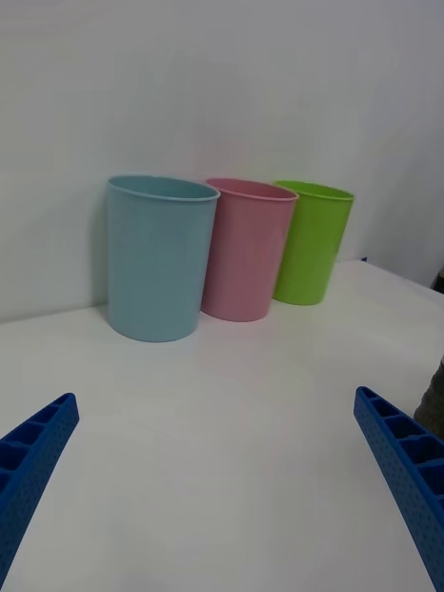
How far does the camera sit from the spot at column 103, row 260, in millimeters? 597 mm.
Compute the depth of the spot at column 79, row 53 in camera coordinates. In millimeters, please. 455 mm.
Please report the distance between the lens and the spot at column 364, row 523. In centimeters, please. 33.4 cm.
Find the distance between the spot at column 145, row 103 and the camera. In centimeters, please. 52.5 cm.
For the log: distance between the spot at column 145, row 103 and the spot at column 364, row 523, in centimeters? 56.6 cm.
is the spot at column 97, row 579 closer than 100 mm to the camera No.
